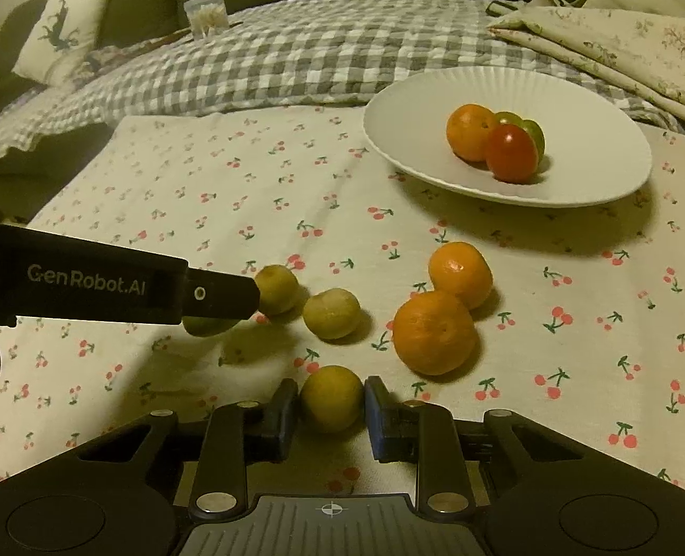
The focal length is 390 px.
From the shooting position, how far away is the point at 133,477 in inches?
2.25

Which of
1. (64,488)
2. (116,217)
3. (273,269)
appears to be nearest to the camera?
(64,488)

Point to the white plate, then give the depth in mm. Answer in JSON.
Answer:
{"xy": [592, 180], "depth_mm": 216}

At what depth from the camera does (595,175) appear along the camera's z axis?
0.717ft

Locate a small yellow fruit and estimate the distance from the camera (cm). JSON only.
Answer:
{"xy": [331, 398], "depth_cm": 12.7}

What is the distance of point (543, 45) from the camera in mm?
305

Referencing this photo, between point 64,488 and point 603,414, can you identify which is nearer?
point 64,488

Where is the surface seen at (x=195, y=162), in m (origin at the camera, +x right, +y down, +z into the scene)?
(-0.146, -0.116, 0.362)

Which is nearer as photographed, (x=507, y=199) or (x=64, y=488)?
(x=64, y=488)

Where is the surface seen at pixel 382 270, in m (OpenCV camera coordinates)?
(0.023, -0.004, 0.221)

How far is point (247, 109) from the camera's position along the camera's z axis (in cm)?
41.6

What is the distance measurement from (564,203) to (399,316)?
0.336 ft

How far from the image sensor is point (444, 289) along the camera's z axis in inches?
7.11

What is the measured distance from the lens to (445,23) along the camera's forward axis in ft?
1.275

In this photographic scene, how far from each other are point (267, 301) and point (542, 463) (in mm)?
158

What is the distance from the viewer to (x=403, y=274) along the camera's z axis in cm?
21.7

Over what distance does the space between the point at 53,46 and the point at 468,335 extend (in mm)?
1467

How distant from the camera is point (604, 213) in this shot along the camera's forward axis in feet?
0.729

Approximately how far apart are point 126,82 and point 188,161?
27.6 centimetres
